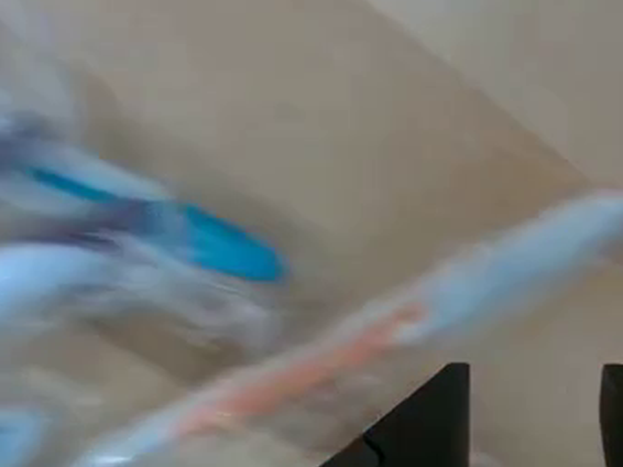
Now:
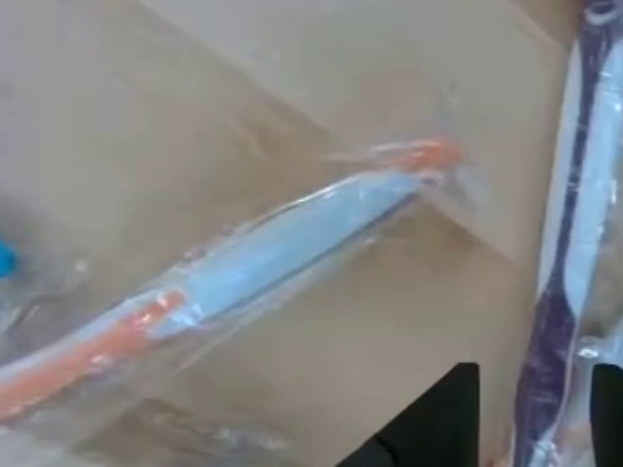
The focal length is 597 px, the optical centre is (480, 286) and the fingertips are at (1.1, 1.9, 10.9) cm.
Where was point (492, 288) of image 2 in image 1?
out of view
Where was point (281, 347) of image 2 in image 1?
[502, 360]
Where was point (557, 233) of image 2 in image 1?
out of view
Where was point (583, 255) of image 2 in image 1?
out of view
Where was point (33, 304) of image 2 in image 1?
[294, 309]
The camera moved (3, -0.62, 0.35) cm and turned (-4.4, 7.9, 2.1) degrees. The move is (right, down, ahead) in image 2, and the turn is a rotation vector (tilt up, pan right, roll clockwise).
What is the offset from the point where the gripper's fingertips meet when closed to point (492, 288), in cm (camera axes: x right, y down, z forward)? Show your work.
In image 1: out of view, so can't triangulate
Depth ≈ 13.8 cm
Right of the camera = (x - centre x) * depth / focal length = (492 - 480) * 13.8 / 597 = 0.3 cm
Down from the camera = (y - centre y) * depth / focal length = (288 - 286) * 13.8 / 597 = 0.0 cm
From the fingertips = (right, down, depth) - fingertips = (0.3, 0.0, 13.8) - (1.1, 1.9, 10.9) = (-0.8, -1.9, 2.9) cm
Between the fingers? no
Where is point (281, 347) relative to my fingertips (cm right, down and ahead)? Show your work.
In image 1: (502, 360)
Lens distortion: small
Without the rotation = (502, 360) rotated by (4.4, -7.9, -2.1) degrees = (421, 315)
Parallax in x = 421 - 281 = 140 px
Pixels from centre = 421 - 480 = -59 px
Depth = (focal length * move right - pixels from centre * move ahead) / parallax = (597 * 3 - (-59) * 0.35) / 140 = (1791 - (-20.65)) / 140 = 1811.65 / 140 = 12.9 cm
Right of the camera = (x - centre x) * depth / focal length = (281 - 480) * 12.9 / 597 = -4.3 cm
Down from the camera = (y - centre y) * depth / focal length = (347 - 286) * 12.9 / 597 = 1.3 cm
From the fingertips = (right, down, depth) - fingertips = (-4.3, 1.3, 12.9) - (1.1, 1.9, 10.9) = (-5.4, -0.6, 2.0) cm
Between the fingers? no
